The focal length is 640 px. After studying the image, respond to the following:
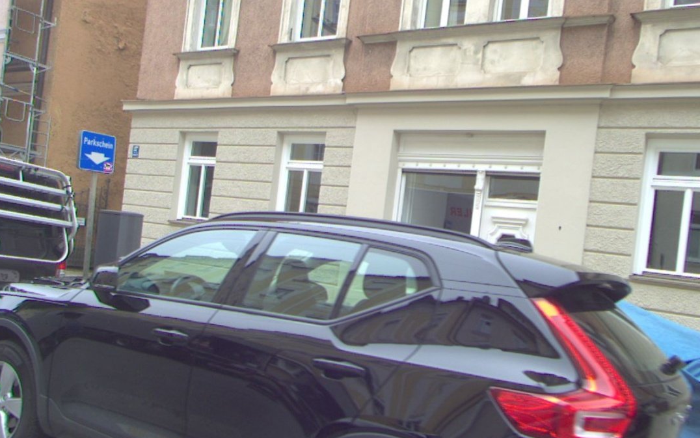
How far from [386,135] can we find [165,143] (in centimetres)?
542

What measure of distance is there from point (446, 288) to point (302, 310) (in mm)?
965

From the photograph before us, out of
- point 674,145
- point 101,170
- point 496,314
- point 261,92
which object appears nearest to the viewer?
point 496,314

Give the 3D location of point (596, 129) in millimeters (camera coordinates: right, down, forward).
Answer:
(3309, -1150, 8632)

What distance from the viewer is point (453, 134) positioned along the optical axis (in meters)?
10.00

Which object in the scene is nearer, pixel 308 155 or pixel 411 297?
pixel 411 297

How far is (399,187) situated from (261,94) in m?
3.41

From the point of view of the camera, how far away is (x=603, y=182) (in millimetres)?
8541

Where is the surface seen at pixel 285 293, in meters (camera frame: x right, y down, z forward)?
(-0.31, 0.34, 3.05)

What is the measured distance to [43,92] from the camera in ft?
53.2

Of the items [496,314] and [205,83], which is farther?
[205,83]

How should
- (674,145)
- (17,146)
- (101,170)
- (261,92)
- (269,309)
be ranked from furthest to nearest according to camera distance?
(17,146) > (261,92) > (674,145) > (101,170) > (269,309)

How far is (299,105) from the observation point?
11.4 meters

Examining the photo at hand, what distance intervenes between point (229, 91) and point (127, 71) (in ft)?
21.3

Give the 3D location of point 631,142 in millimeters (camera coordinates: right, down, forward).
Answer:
(3681, -957, 8399)

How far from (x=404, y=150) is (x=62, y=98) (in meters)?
10.0

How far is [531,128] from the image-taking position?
30.0 ft

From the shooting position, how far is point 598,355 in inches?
86.4

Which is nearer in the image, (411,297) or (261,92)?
(411,297)

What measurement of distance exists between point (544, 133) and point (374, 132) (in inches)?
109

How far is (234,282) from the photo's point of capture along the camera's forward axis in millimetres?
2837

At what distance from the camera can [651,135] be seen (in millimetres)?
8384

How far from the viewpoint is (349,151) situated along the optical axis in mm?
10882
